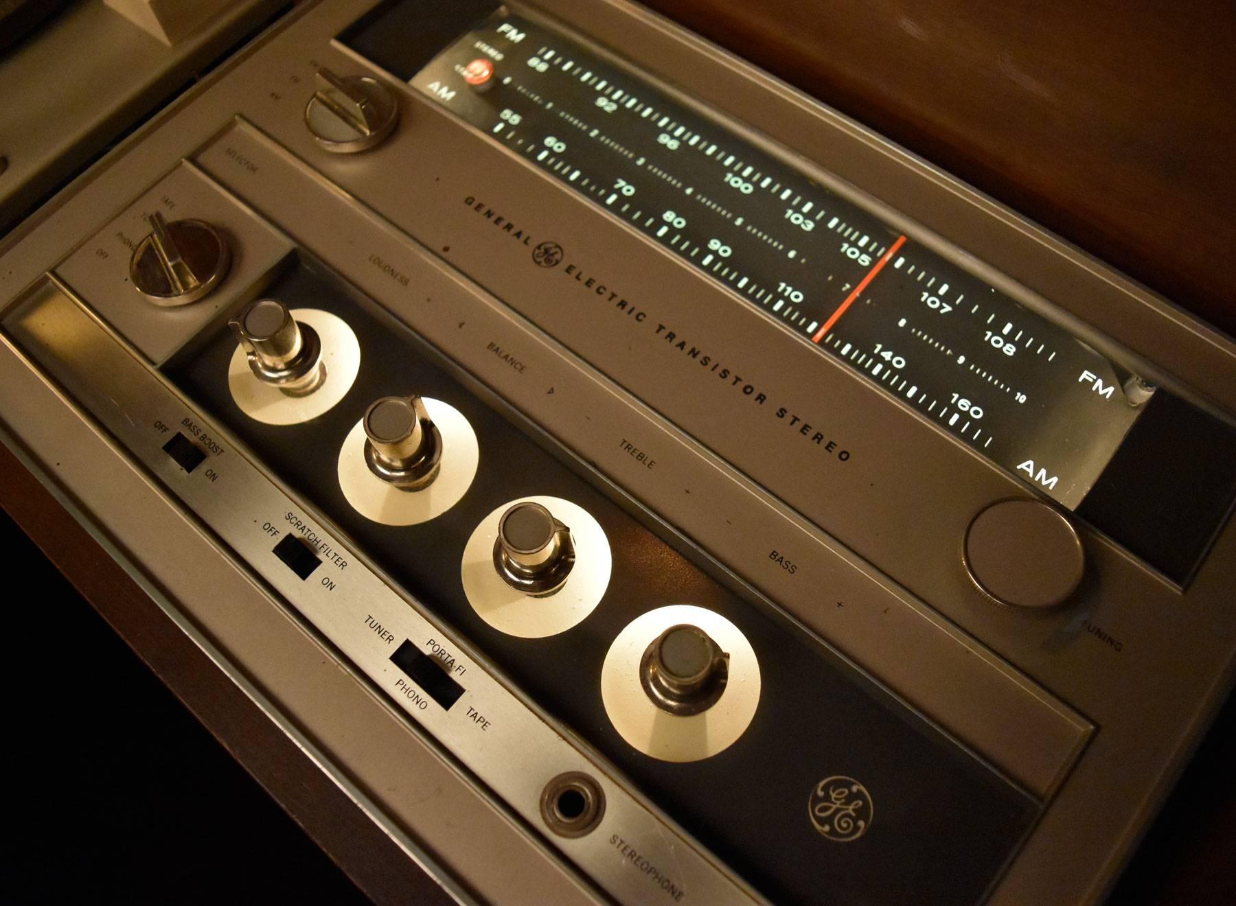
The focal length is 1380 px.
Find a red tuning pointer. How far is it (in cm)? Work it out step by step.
Location: (858, 289)
Opposite edges: (814, 341), (903, 236)
Size in pixels = sqrt((903 - 814)^2 + (341 - 236)^2) = 138 px
Physical size ≈ 4.2 cm
Distance = focal length * physical size / size in pixels = 1380 * 4.2 / 138 = 42.0 cm
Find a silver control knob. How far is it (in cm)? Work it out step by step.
Location: (1024, 554)
Opposite edges: (967, 530), (1081, 576)
Size in pixels = sqrt((1081 - 967)^2 + (576 - 530)^2) = 123 px
Physical size ≈ 3.3 cm
Distance = focal length * physical size / size in pixels = 1380 * 3.3 / 123 = 37.0 cm
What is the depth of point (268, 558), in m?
0.391
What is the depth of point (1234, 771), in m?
0.372
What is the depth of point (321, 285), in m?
0.431
